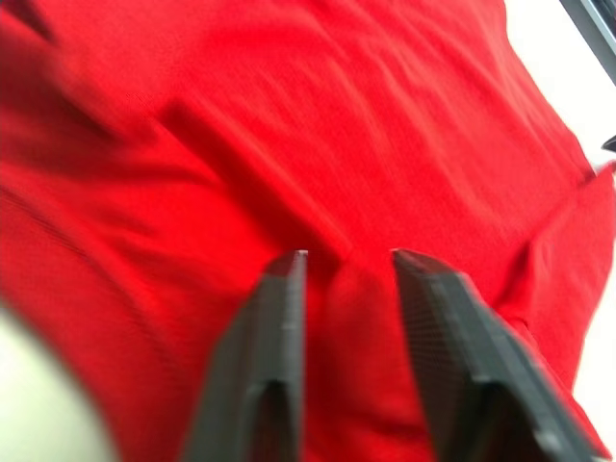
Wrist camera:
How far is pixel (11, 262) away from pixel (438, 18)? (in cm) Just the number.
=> 21.8
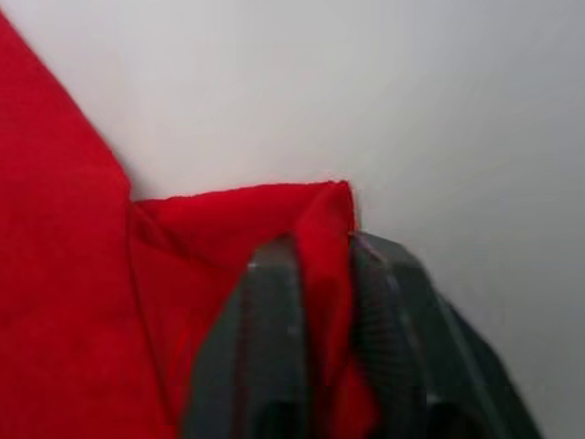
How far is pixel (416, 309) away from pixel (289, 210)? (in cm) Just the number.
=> 3.6
